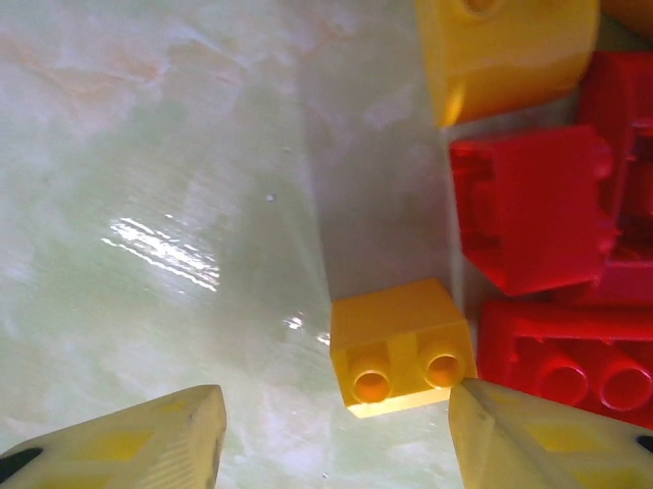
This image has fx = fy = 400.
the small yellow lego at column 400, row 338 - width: 3.1 centimetres
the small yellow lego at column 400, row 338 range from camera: 8.9 centimetres
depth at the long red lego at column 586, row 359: 9.8 centimetres
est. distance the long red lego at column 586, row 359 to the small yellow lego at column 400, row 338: 4.9 centimetres
